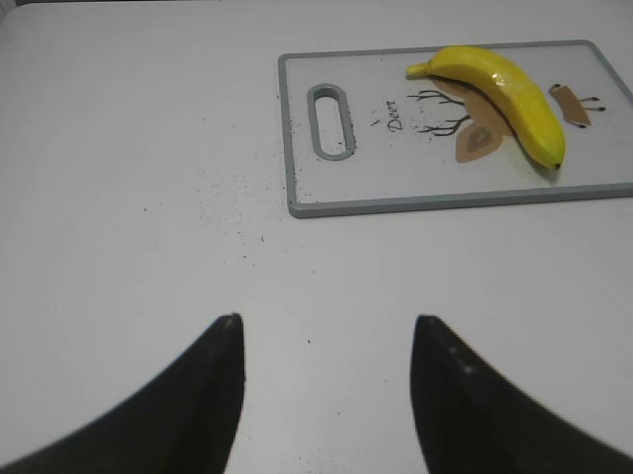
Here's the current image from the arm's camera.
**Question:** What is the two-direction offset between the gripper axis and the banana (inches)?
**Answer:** Needs 6.8 inches right and 1.2 inches up to point at the banana.

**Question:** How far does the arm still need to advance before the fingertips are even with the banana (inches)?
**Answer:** Approx. 14.6 inches.

